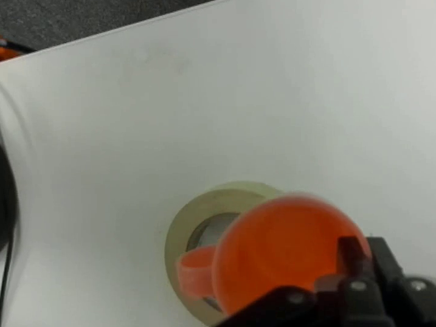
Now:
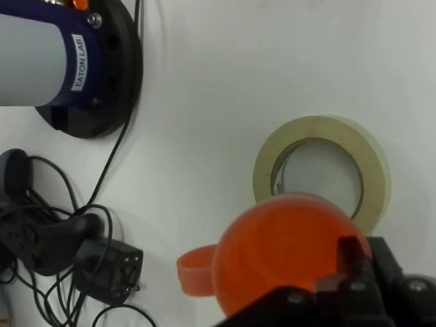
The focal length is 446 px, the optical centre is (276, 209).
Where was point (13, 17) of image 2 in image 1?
out of view
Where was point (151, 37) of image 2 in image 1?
[12, 139]
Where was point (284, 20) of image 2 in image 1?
[153, 92]
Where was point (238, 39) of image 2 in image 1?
[108, 121]
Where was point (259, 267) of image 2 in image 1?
moved
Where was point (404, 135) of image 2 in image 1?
[316, 186]
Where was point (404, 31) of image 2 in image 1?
[284, 77]
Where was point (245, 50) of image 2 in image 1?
[120, 132]
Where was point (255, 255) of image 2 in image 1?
moved
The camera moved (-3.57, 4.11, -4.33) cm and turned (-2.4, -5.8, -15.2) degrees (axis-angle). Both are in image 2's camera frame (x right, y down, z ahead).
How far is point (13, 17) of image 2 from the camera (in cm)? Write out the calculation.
Same point in image 1: out of view, so can't triangulate
Depth ≈ 35.9 cm
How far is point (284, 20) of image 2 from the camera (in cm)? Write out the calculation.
Same point in image 1: (153, 92)
Lens distortion: small
Without the rotation = (153, 92) rotated by (2.4, 5.8, 15.2) degrees = (236, 52)
Disparity in x = 236 - 284 = -48 px
Pixels from centre = 236 - 276 = -40 px
Depth = (focal length · move right - pixels from centre · move ahead) / disparity = (446 · (-3.57) - (-40) · (-4.33)) / (-48) = (-1592.22 - 173.2) / (-48) = -1765.42 / (-48) = 36.8 cm
